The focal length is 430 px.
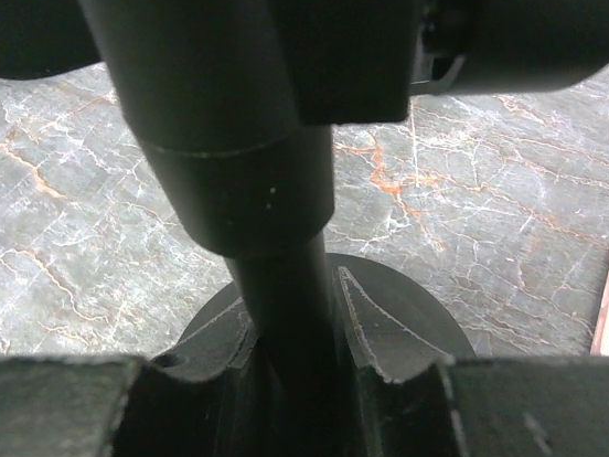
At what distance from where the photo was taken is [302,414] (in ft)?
0.367

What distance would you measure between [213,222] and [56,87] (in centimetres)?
27.9

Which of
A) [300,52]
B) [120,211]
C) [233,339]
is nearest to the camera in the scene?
[300,52]

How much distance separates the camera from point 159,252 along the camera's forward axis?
198 millimetres

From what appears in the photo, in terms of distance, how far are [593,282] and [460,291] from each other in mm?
51

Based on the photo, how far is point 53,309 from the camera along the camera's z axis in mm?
189

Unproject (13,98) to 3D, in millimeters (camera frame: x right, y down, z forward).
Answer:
(-188, -84, 277)

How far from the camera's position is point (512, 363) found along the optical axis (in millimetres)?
34

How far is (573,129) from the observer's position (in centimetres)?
20.8

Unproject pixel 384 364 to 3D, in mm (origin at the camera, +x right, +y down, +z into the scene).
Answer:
(13, 22, 70)

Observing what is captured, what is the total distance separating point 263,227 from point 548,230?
16.2cm

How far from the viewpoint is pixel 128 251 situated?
201mm

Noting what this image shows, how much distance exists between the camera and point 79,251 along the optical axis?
204 mm

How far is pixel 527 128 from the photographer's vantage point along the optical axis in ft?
0.695

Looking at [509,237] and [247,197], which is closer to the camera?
[247,197]

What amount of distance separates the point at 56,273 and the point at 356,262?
137 millimetres

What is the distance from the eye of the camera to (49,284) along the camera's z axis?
0.196 meters

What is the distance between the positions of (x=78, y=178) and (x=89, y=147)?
2.3 centimetres

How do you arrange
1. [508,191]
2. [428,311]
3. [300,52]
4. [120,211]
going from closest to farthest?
[300,52]
[428,311]
[508,191]
[120,211]

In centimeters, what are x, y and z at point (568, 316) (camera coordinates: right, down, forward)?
(10.0, 3.3, 16.0)

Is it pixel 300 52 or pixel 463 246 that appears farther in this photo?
pixel 463 246

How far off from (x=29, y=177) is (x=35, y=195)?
0.052ft

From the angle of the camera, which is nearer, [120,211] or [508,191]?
[508,191]
